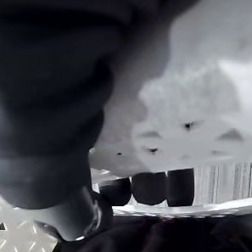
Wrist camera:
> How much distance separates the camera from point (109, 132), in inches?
3.2 in
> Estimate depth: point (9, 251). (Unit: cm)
18.4 cm
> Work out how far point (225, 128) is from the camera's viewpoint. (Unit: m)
0.069 m
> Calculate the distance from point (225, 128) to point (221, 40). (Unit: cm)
2.8 cm
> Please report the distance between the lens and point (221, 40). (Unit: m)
0.049 m
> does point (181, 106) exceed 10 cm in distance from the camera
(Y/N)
N
